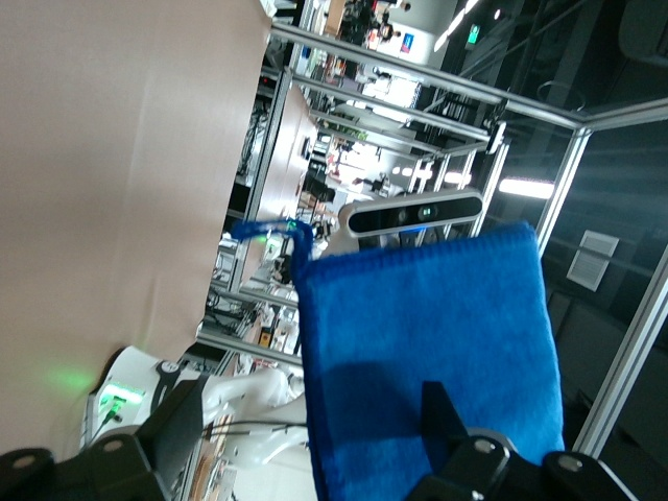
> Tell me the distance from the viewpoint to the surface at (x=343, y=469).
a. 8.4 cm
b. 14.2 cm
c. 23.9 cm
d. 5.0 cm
b
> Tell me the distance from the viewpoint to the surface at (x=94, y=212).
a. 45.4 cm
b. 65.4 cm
b
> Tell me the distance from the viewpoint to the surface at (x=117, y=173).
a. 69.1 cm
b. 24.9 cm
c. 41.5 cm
a
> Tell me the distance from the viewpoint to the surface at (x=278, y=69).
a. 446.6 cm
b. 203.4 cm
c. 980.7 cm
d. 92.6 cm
b
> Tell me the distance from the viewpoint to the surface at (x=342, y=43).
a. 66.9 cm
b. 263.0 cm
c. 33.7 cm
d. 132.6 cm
d
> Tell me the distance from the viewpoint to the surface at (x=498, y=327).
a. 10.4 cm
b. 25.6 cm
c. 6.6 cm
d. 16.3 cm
d
